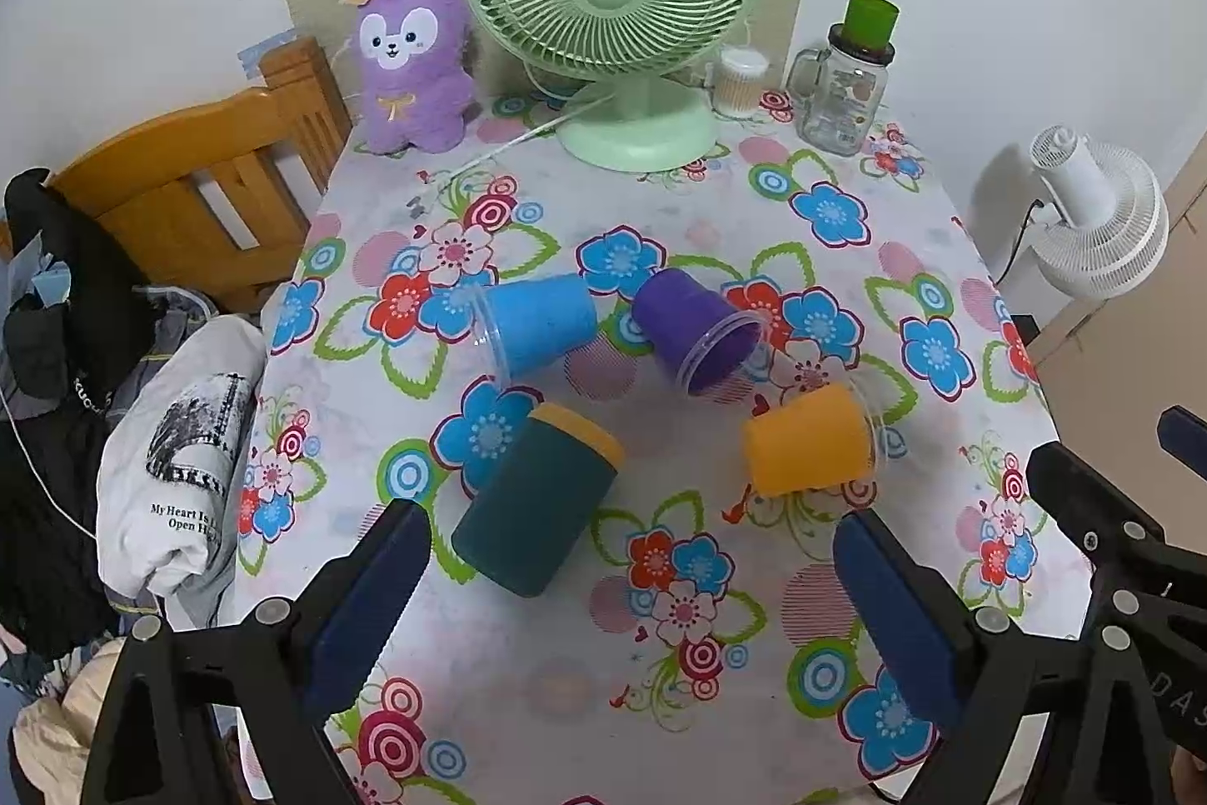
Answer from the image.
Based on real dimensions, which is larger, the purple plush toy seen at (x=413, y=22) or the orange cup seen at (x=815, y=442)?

the purple plush toy

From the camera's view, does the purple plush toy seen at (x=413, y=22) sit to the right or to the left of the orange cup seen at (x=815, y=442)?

left

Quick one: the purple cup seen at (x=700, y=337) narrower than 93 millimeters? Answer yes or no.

yes

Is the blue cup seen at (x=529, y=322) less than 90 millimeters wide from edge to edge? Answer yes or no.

yes

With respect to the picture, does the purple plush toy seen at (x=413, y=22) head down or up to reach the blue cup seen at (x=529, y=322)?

down

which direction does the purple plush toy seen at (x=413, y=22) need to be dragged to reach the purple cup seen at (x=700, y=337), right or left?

right

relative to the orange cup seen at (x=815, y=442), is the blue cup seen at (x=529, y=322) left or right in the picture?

left

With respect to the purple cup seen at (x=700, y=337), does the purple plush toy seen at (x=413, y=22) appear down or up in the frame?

up

